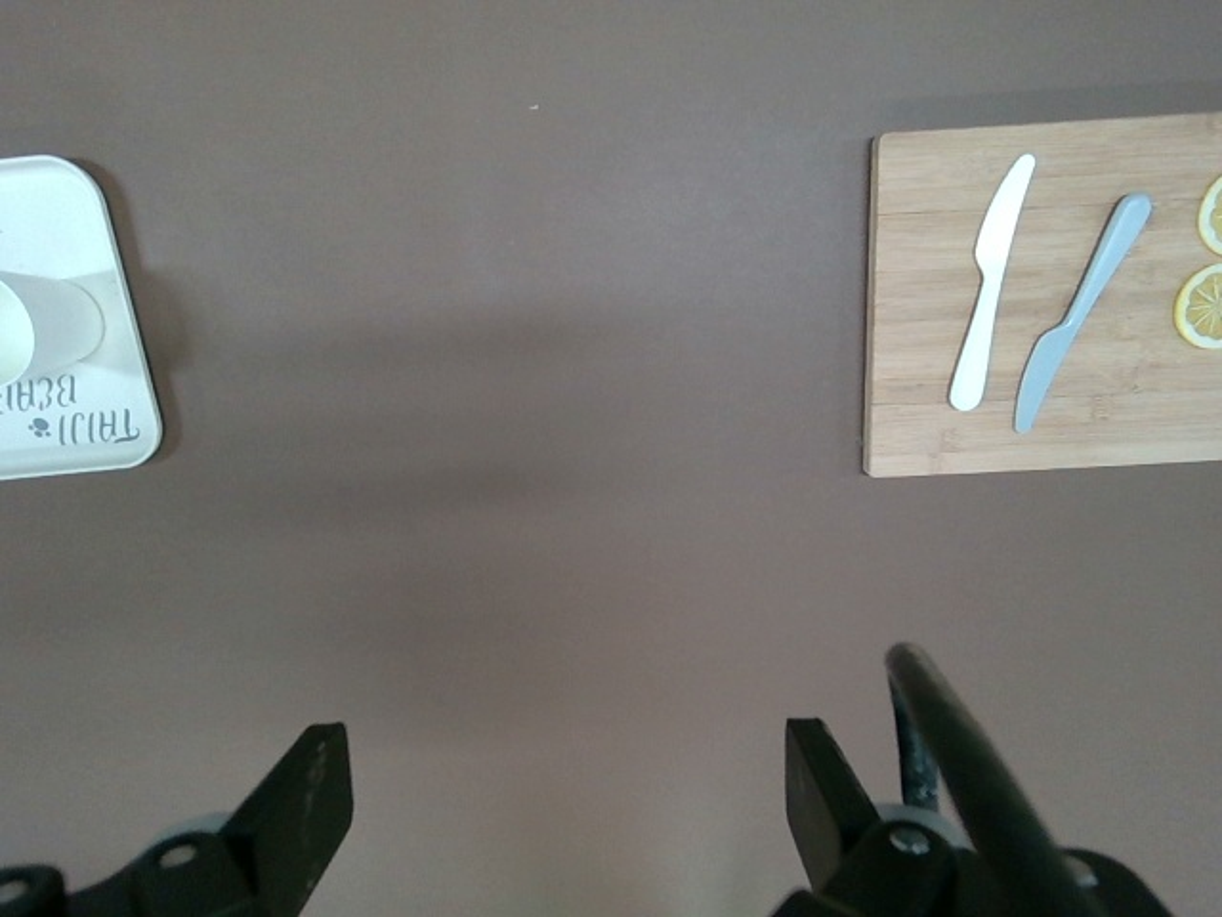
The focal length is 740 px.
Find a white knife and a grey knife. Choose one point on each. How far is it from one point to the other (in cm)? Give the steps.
White knife: at (990, 281), depth ≈ 50.8 cm
Grey knife: at (1081, 310), depth ≈ 51.3 cm
Offset across the image ≈ 7.0 cm
Depth offset = 51.3 − 50.8 = 0.5 cm
Distance = √(offset across the image² + depth offset²) = √(7.0² + 0.5²) = 7.0 cm
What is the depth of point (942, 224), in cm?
49.9
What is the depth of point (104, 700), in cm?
61.0
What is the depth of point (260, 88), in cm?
49.4
